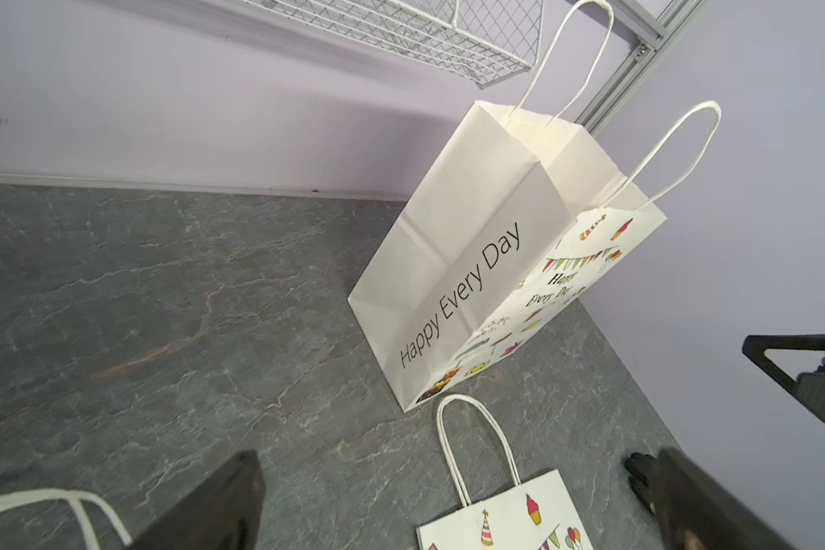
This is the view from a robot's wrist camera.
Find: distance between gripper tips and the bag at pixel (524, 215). 9.4 inches
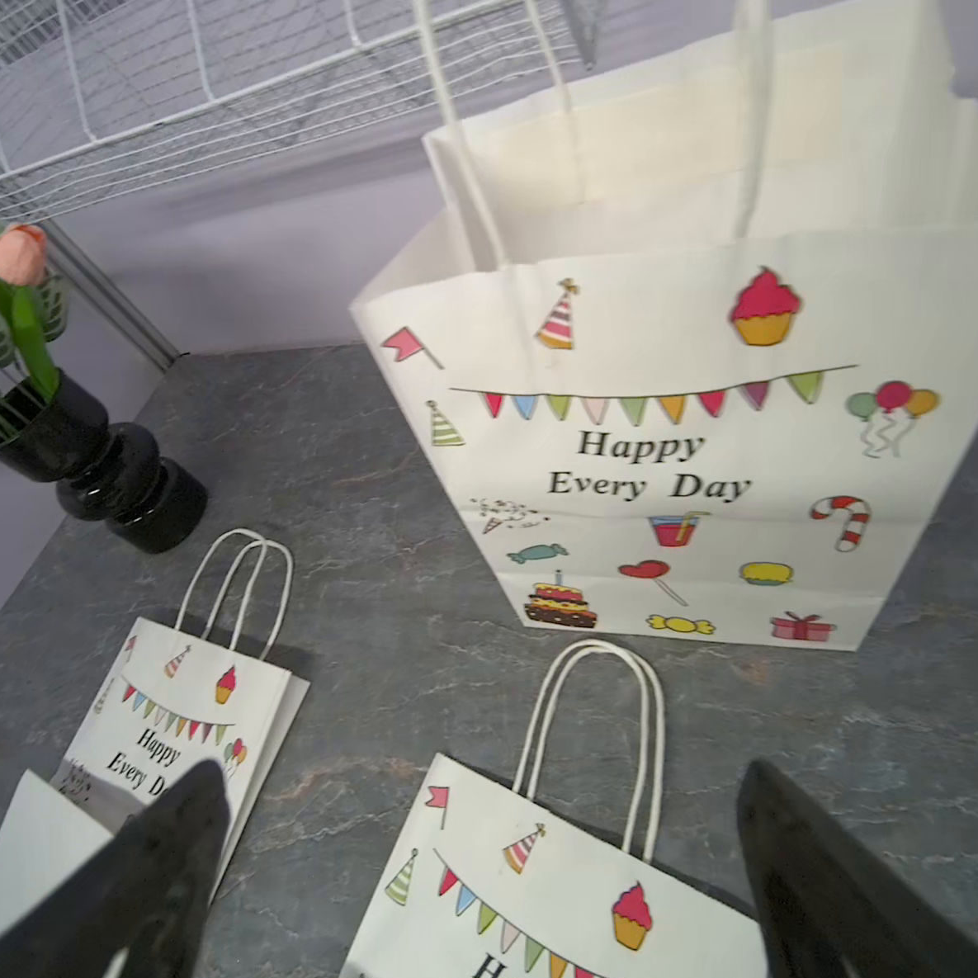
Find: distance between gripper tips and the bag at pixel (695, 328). 5.9 inches
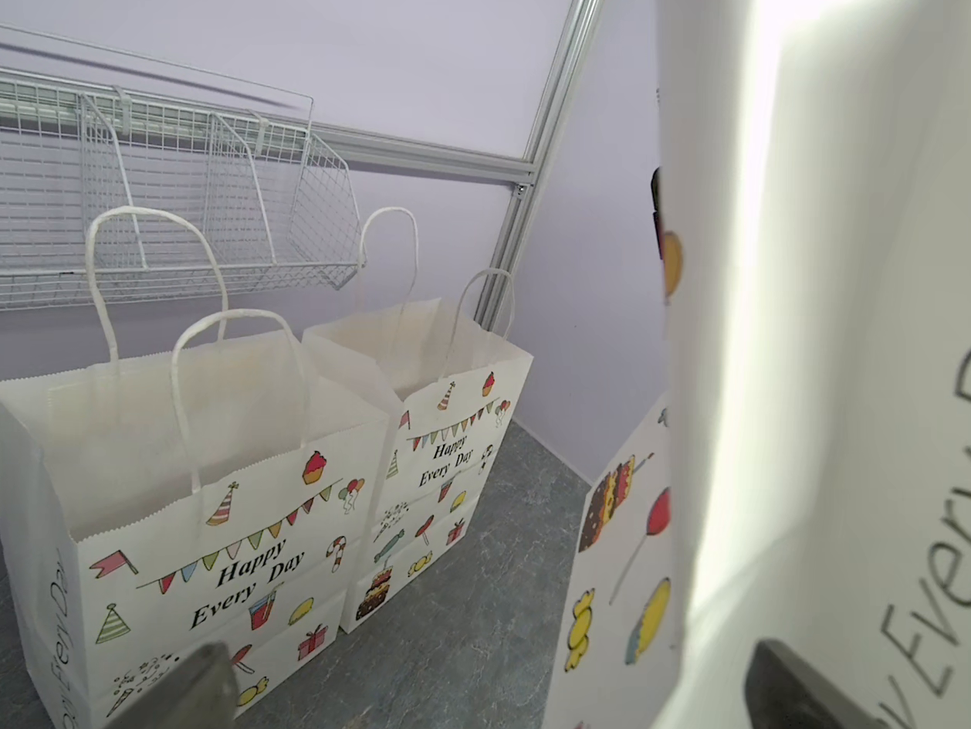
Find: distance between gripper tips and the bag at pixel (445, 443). 17.1 inches
